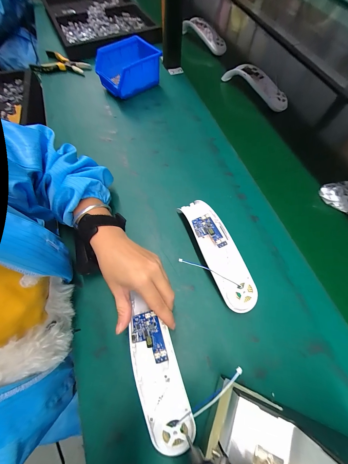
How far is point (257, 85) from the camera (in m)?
0.498
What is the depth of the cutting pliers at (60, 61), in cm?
52.6
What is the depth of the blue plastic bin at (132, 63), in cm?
48.8
